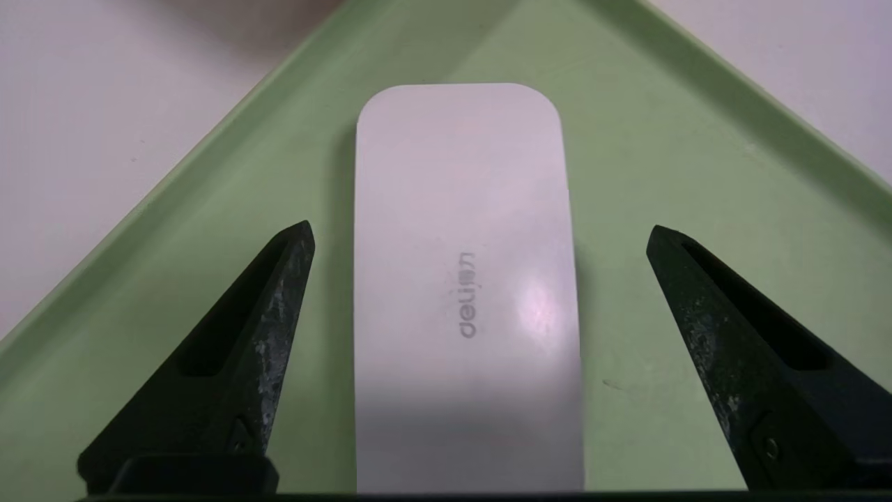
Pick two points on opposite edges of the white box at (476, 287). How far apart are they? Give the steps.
Actual span ≈ 6.0 cm
Edges: (354, 290), (576, 286)
Span in pixels = √((576 - 354)² + (290 - 286)²) = 222 px
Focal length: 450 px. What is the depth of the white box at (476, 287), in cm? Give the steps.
Distance from the camera = focal length · actual span / span in pixels = 450 · 6.0 / 222 = 12.2 cm
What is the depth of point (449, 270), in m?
0.120
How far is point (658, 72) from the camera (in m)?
0.164
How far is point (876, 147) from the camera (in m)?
0.162
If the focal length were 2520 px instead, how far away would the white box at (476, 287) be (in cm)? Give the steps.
Distance from the camera = focal length · actual span / span in pixels = 2520 · 6.0 / 222 = 68.1 cm
